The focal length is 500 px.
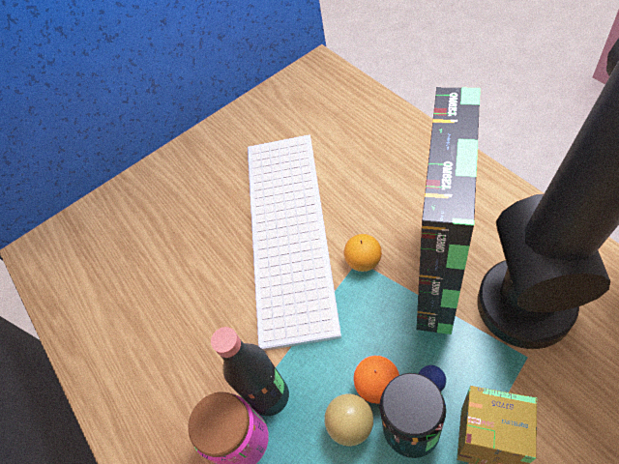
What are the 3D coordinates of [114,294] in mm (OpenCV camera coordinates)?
(-348, 111, 898)

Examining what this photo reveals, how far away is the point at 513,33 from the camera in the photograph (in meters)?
2.23

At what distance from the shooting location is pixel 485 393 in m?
0.60

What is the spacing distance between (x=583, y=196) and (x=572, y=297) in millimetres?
174

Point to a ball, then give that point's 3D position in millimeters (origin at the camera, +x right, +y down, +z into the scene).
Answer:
(348, 420), at (51, 245, 655)

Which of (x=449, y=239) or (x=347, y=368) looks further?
(x=347, y=368)

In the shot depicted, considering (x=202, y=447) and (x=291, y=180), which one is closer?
(x=202, y=447)

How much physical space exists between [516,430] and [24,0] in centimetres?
89.8

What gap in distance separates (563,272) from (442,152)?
0.627 feet

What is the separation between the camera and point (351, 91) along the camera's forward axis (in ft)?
3.56

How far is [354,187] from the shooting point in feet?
3.10

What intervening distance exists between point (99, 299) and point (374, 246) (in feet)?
1.63

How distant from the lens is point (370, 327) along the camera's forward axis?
788 mm

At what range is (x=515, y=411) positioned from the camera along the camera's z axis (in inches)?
22.89

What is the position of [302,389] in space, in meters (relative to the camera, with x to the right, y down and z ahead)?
(-0.011, 0.235, 0.753)

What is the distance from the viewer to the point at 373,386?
0.68 metres

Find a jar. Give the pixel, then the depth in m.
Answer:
[227,430], 0.626 m

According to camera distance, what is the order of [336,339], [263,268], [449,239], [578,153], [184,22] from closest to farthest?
[578,153], [449,239], [336,339], [263,268], [184,22]

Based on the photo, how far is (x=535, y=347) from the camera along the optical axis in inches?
28.42

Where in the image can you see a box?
[448,207]
